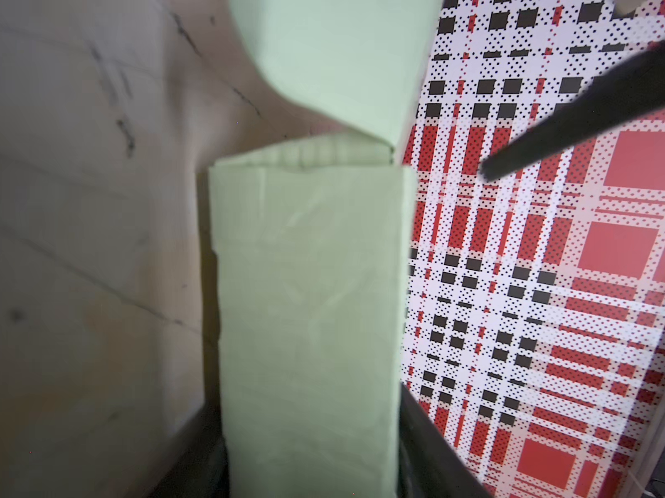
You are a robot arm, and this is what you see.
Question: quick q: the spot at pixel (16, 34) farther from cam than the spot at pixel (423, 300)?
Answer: no

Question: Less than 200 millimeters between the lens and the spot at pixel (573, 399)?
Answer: no

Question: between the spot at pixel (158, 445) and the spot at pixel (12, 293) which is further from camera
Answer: the spot at pixel (158, 445)

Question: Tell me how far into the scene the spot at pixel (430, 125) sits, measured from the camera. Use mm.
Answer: approximately 466 millimeters

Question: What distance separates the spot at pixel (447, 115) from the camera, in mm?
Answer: approximately 456 millimeters

